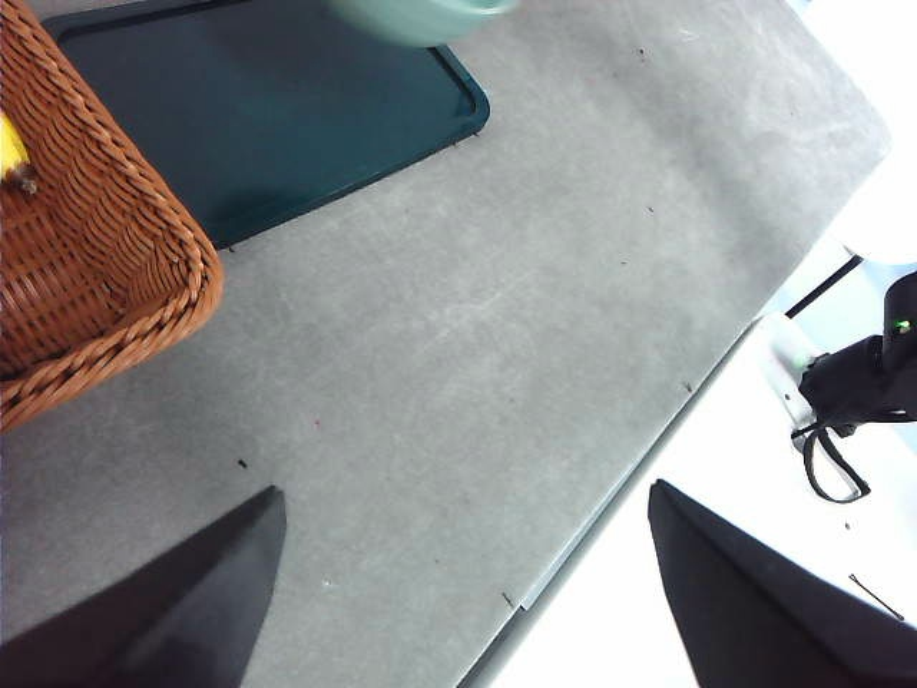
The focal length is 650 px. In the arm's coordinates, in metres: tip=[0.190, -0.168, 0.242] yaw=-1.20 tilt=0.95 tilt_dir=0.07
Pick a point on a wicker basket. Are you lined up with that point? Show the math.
Wicker basket: pixel (112, 275)
Where the gripper would land if it went straight down: (288, 636)
Error right in the image ≈ -0.110 m
Error up in the image ≈ 0.152 m
Image right, in the arm's axes = (cos(yaw), sin(yaw)) = (cos(-1.20), sin(-1.20)) = (0.362, -0.932)
Image up, in the arm's axes = (-sin(yaw), cos(yaw)) = (0.932, 0.362)
Move = error right * image right + error up * image up = -0.110 * (0.362, -0.932) + 0.152 * (0.932, 0.362) = (0.102, 0.158) m
New position = tip + move = (0.190, -0.168) + (0.102, 0.158) = (0.292, -0.010) m
Length of the move = sqrt(0.102^2 + 0.158^2) = 0.188 m
Lined up (within 0.02 m)? 0.188 >= 0.02, so no
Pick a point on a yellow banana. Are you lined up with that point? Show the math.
Yellow banana: pixel (17, 171)
Where the gripper would land if it went straight down: (288, 636)
Error right in the image ≈ -0.152 m
Error up in the image ≈ 0.175 m
Image right, in the arm's axes = (cos(yaw), sin(yaw)) = (cos(-1.20), sin(-1.20)) = (0.362, -0.932)
Image up, in the arm's axes = (-sin(yaw), cos(yaw)) = (0.932, 0.362)
Move = error right * image right + error up * image up = -0.152 * (0.362, -0.932) + 0.175 * (0.932, 0.362) = (0.108, 0.205) m
New position = tip + move = (0.190, -0.168) + (0.108, 0.205) = (0.298, 0.037) m
Length of the move = sqrt(0.108^2 + 0.205^2) = 0.232 m
Lined up (within 0.02 m)? 0.232 >= 0.02, so no
